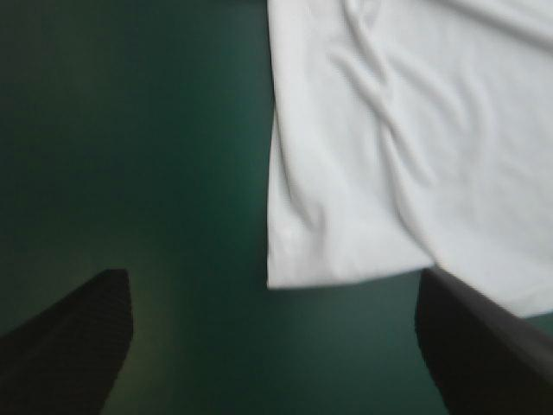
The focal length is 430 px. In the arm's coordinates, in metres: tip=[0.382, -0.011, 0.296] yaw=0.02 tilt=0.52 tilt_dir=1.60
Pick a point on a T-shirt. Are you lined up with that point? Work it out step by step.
T-shirt: at (411, 147)
Spot straight below the gripper: (278, 269)
Error right in the picture ≈ 0.109 m
Error up in the picture ≈ 0.092 m
Picture right, in the arm's axes = (cos(yaw), sin(yaw)) = (cos(0.02), sin(0.02)) = (1.000, 0.020)
Picture up, in the arm's axes = (-sin(yaw), cos(yaw)) = (-0.020, 1.000)
Move = error right · picture right + error up · picture up = 0.109 · (1.000, 0.020) + 0.092 · (-0.020, 1.000) = (0.107, 0.094) m
Target = tip + move = (0.382, -0.011) + (0.107, 0.094) = (0.489, 0.083) m
Length of the move = √(0.107² + 0.094²) = 0.142 m
Lined up (within 0.02 m)? 0.142 ≥ 0.02, so no
